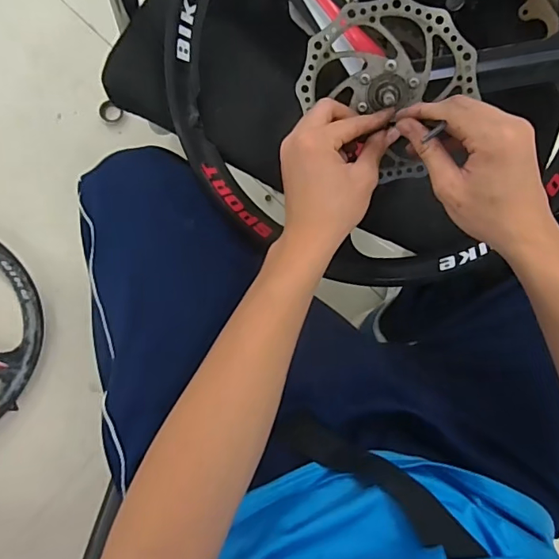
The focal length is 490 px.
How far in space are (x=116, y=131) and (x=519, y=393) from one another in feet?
2.672

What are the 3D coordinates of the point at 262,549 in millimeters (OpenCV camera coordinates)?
(-9, 198, 390)

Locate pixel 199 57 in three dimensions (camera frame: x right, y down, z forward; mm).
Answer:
(-75, -217, 463)

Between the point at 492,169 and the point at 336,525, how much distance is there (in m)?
0.291

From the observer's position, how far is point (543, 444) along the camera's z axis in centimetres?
48.2

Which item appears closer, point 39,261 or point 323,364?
point 323,364

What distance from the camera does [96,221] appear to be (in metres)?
0.491

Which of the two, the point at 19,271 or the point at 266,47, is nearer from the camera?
the point at 266,47

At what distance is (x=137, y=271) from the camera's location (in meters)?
0.464

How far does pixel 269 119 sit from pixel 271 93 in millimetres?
26

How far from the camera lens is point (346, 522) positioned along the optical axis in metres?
0.392

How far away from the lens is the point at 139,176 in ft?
1.623

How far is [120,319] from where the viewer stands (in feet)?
1.535

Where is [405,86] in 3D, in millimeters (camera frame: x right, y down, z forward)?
(108, -166, 389)

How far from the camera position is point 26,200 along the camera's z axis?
937 mm

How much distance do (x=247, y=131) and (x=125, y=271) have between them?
0.186 meters

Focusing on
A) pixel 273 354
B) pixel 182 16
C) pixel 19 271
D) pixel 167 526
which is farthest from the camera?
pixel 19 271

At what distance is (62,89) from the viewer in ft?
3.074

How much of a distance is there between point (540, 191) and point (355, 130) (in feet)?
0.483

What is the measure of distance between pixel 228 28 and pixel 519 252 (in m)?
0.343

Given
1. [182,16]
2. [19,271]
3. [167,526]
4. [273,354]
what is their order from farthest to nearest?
[19,271] → [182,16] → [273,354] → [167,526]

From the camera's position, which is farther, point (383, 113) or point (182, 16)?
point (182, 16)

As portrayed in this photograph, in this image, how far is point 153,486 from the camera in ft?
1.075
